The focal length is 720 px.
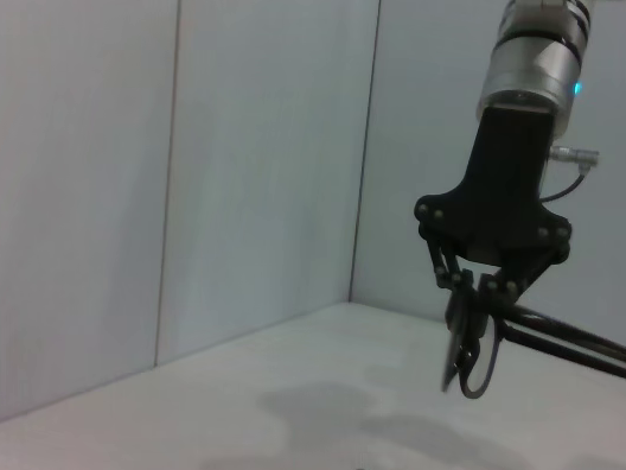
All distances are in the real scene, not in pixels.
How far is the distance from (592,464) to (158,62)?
473 millimetres

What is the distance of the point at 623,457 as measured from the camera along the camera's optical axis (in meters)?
0.579

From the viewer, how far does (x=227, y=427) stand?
560 millimetres

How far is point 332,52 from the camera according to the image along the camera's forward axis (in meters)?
0.869

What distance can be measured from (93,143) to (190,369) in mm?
232

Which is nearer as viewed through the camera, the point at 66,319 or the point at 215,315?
the point at 66,319

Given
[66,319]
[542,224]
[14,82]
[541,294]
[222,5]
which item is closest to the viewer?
[542,224]

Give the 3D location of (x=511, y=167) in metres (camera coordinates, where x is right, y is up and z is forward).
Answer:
(0.117, 0.039, 0.423)

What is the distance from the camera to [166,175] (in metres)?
0.637

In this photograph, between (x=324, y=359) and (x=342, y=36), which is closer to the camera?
(x=324, y=359)

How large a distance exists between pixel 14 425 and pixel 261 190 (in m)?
0.346

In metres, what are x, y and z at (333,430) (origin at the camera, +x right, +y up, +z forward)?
(0.016, -0.154, 0.575)

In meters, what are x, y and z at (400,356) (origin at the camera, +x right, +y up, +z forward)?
(0.094, -0.132, 0.782)

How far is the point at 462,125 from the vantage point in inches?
36.07

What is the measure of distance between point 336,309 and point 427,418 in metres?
0.344

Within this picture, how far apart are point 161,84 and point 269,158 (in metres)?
0.189

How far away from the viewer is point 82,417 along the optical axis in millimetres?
551

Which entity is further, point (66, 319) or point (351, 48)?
point (351, 48)

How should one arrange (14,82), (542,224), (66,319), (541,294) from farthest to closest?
1. (541,294)
2. (66,319)
3. (14,82)
4. (542,224)

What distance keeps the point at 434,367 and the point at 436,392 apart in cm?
7.4

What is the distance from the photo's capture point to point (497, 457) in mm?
557

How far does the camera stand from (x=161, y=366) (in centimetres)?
67.1

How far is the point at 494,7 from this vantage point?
34.96 inches
